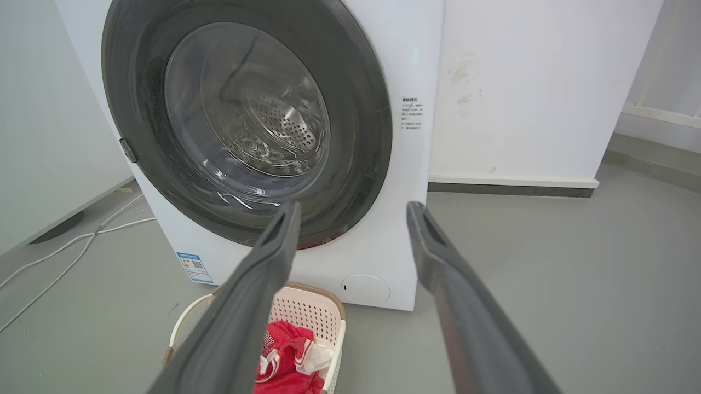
(1) What depth does the camera see point (x=441, y=151) at, in centimetres? Digits only.
Solution: 102.7
(2) Give me the range from the camera to point (x=636, y=116). Give it in centimetres. Digits only.
Solution: 116.4
(3) Camera distance of point (x=154, y=188), in centimetres? Digits only.
Solution: 58.4
(4) What's the depth of point (x=354, y=114) in this frame, in centimetres? Digits only.
Solution: 38.3
(5) For this image, determine the depth of point (x=244, y=51). Give it in centimetres. Digits only.
Solution: 41.7
